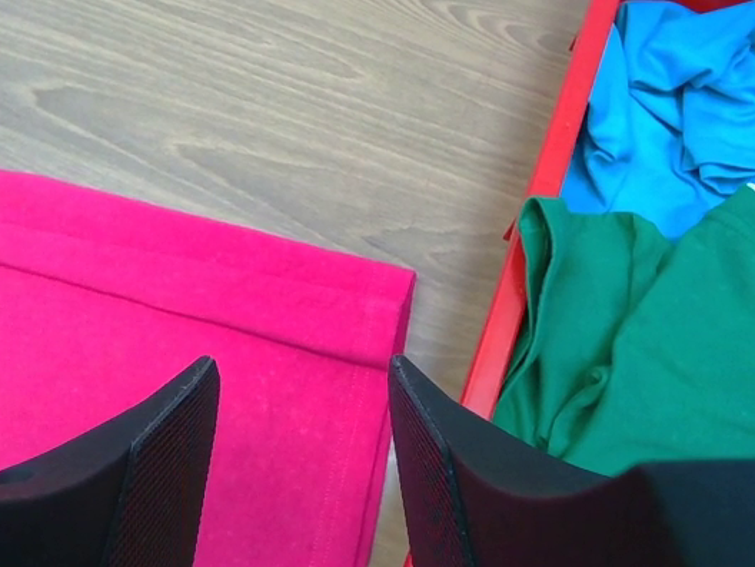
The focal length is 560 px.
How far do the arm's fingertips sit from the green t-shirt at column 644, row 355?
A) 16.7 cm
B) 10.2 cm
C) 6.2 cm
A)
